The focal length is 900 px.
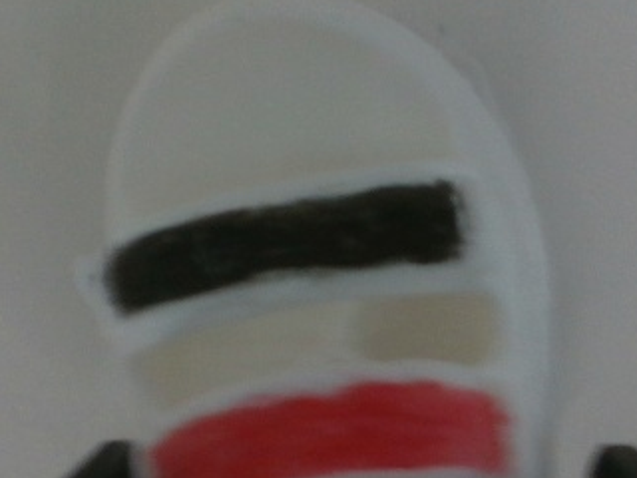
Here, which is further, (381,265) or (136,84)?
(136,84)

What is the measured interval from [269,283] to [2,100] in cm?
5.8

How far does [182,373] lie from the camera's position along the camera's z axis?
96 millimetres

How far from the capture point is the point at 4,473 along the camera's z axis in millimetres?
139

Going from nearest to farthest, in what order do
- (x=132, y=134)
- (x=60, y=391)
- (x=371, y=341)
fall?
(x=371, y=341) → (x=132, y=134) → (x=60, y=391)

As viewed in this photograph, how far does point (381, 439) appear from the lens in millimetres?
90

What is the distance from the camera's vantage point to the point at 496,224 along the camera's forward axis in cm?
12.1

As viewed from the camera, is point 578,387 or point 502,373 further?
point 578,387

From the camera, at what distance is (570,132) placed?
0.389ft

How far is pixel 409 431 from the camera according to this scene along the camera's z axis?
0.090 meters

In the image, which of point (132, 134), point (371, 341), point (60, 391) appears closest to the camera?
point (371, 341)

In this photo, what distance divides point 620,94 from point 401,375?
0.051 m

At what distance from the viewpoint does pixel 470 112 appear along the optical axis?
4.71 inches

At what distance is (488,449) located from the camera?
93mm

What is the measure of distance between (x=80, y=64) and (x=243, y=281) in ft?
0.163

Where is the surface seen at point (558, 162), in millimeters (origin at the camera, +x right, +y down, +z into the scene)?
(31, -10, 119)

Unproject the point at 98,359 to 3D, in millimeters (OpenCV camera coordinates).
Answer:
(-33, 18, 133)

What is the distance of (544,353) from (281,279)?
0.152 ft

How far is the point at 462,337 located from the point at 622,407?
4.0 cm

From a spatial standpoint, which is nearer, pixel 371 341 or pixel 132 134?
pixel 371 341

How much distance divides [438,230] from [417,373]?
1.6cm

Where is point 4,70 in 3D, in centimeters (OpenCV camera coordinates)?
(-4.5, -2.4, 12.9)

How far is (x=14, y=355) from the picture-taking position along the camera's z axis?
5.32 inches
